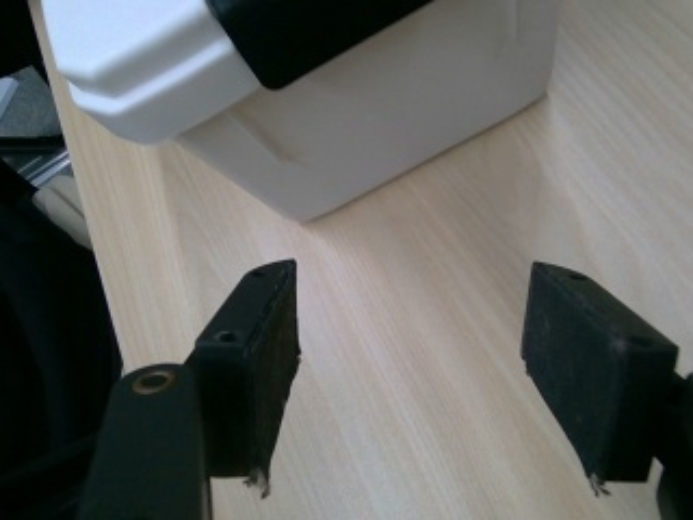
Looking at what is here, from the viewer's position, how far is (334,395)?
0.235 meters

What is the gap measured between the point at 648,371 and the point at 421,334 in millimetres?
164

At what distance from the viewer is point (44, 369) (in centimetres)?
33.6

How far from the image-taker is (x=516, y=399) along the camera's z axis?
0.677 feet

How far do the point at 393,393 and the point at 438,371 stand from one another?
0.96 inches

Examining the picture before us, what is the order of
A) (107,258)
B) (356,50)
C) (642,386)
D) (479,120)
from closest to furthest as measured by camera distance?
(642,386), (356,50), (479,120), (107,258)

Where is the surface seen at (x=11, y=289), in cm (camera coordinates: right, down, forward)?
(-24.0, 2.1, 34.7)

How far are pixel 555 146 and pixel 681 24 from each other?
0.087m

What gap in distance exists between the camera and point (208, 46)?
13.4 cm

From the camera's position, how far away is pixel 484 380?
0.213 m

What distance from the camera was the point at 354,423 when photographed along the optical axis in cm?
22.8

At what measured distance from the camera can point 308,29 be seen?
130mm

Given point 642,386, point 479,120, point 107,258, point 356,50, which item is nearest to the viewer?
point 642,386

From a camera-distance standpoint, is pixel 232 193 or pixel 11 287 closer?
pixel 232 193

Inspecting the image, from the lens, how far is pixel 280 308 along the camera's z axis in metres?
0.089

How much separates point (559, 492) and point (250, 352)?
0.178 m

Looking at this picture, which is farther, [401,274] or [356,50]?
[401,274]

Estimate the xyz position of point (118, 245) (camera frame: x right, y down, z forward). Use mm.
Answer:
(-149, -9, 312)

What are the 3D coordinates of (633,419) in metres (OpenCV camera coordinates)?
(0.044, 0.024, 0.069)

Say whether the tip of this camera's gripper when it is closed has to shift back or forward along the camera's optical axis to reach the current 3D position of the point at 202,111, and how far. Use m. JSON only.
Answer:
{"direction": "forward", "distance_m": 0.037}

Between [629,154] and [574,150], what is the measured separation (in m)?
0.024

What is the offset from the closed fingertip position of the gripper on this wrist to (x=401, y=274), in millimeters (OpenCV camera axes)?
(15, 1, 129)

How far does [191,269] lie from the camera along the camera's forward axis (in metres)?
0.286

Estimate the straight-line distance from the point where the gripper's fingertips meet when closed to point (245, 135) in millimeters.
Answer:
98

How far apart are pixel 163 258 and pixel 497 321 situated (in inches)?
7.94

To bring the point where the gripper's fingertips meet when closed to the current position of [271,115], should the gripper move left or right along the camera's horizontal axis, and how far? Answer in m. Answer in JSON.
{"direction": "left", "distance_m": 0.041}

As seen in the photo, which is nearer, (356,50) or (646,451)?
(646,451)
